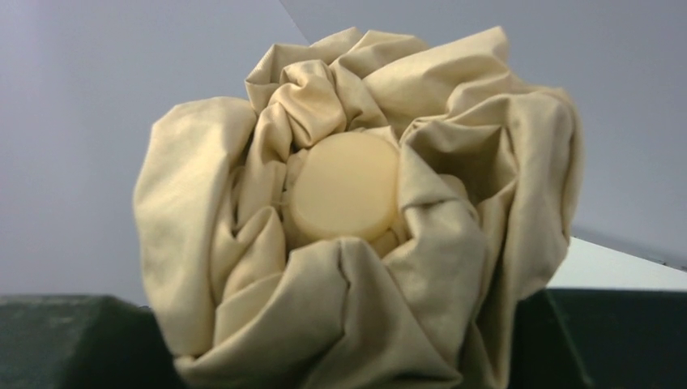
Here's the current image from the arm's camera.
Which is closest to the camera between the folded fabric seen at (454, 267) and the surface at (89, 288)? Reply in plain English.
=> Of the two, the folded fabric seen at (454, 267) and the surface at (89, 288), the one nearest the camera is the folded fabric seen at (454, 267).
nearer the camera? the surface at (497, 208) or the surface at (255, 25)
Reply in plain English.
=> Of the surface at (255, 25) and the surface at (497, 208), the one nearer the lens is the surface at (497, 208).
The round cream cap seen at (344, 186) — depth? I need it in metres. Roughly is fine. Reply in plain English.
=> The z-distance from the camera to the round cream cap seen at (344, 186) is 0.08m.
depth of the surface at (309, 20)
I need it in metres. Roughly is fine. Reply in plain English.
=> The distance between the lens and the surface at (309, 20) is 0.69m.
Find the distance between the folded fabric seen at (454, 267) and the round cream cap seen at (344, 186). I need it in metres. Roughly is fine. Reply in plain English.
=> Measured in 3D, the distance from the folded fabric seen at (454, 267) to the round cream cap seen at (344, 186) is 0.03m.
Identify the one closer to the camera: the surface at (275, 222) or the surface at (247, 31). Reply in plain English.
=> The surface at (275, 222) and the surface at (247, 31) differ in depth, and the closer of them is the surface at (275, 222).
